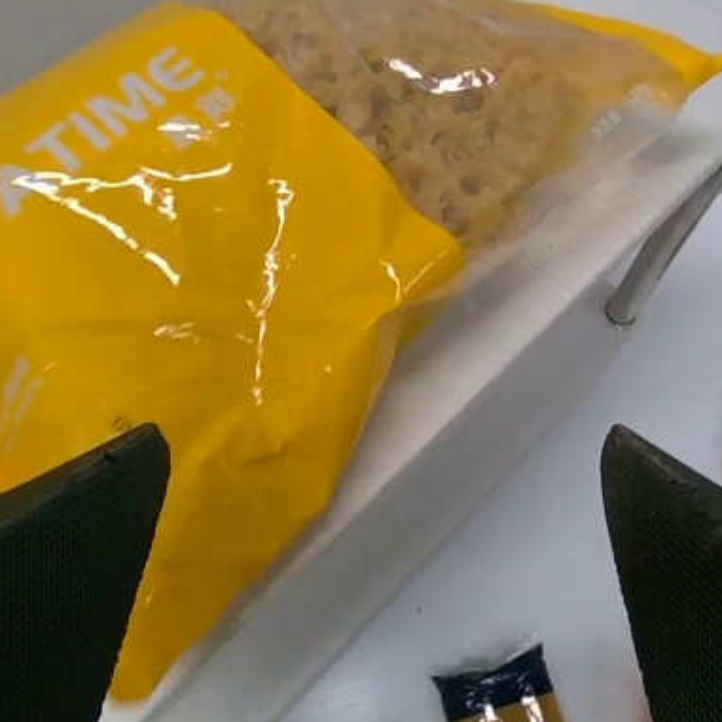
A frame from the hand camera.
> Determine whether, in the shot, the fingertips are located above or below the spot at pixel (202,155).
Below.
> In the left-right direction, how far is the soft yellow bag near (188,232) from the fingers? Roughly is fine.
54 millimeters left.
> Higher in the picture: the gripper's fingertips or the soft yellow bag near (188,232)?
The soft yellow bag near (188,232).
